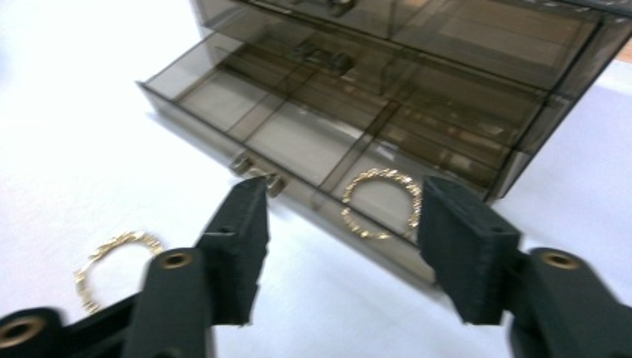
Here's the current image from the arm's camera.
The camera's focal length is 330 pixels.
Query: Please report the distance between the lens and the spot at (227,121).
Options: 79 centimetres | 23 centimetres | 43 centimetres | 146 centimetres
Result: 23 centimetres
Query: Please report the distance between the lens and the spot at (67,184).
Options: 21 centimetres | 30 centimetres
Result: 21 centimetres
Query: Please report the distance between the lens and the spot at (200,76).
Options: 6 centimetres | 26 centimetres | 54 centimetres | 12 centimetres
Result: 26 centimetres
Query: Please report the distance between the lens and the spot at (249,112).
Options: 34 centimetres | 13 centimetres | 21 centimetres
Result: 21 centimetres
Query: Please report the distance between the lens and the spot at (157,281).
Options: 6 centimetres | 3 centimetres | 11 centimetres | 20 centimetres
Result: 6 centimetres
